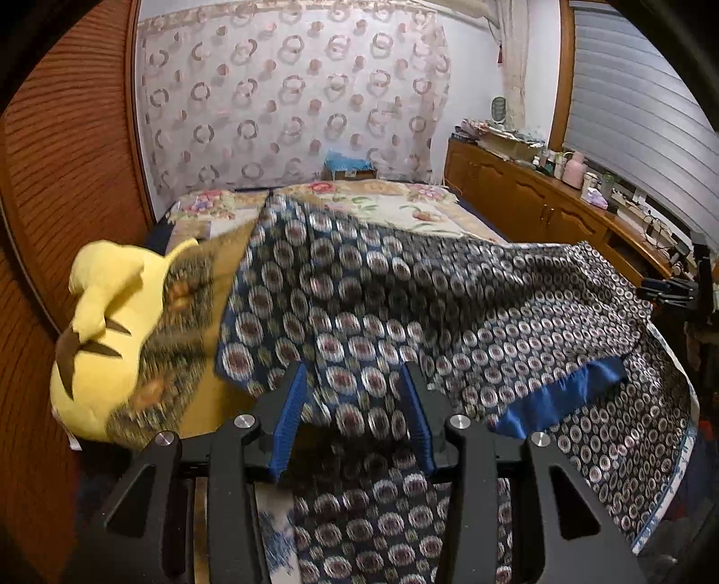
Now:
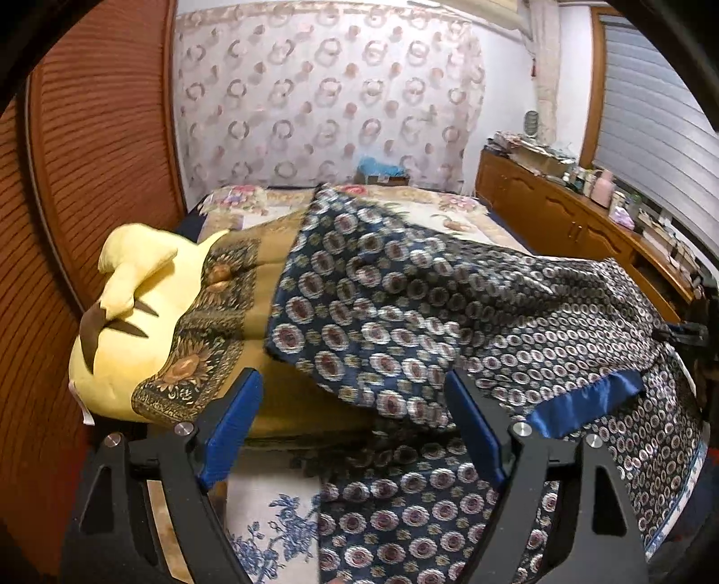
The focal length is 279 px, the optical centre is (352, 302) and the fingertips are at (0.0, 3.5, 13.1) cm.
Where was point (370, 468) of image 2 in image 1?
[340, 480]
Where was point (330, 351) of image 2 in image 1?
[283, 370]
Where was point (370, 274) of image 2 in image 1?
[323, 284]
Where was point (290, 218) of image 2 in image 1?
[247, 226]
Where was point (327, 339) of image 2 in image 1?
[281, 358]
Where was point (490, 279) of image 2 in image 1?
[454, 276]
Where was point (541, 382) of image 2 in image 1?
[515, 378]
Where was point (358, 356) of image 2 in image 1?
[313, 372]
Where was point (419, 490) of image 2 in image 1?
[392, 499]
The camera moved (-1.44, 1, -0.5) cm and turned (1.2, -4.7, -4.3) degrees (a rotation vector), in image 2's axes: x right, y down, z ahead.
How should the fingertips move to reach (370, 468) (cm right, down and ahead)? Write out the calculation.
Same point in image 1: (340, 480)
Lens distortion: too large to triangulate
Depth ≈ 14.6 cm
Right of the camera ≈ 1.1 cm
Down from the camera ≈ 9.9 cm
From the fingertips = (right, down, depth) - fingertips = (1.1, 9.9, 14.6) - (0.0, 3.5, 13.1) = (1.1, 6.4, 1.5) cm
Between the fingers? no
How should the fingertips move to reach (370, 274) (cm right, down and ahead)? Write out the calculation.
Same point in image 1: (323, 284)
Lens distortion: small
With the camera's turn undone = (323, 284) rotated by (-1.2, 4.7, 4.3) degrees = (347, 289)
Parallax in x = 347 - 370 = -23 px
Pixels from centre = 347 - 352 = -5 px
Depth = (focal length · move right - pixels from centre · move ahead) / parallax = (279 · (-1.44) - (-5) · (-0.5)) / (-23) = (-401.76 - 2.5) / (-23) = -404.26 / (-23) = 17.6 cm
Right of the camera = (x - centre x) · depth / focal length = (370 - 352) · 17.6 / 279 = 1.1 cm
Down from the camera = (y - centre y) · depth / focal length = (274 - 302) · 17.6 / 279 = -1.8 cm
From the fingertips = (right, down, depth) - fingertips = (1.1, -1.8, 17.6) - (0.0, 3.5, 13.1) = (1.1, -5.3, 4.5) cm
Between the fingers? no
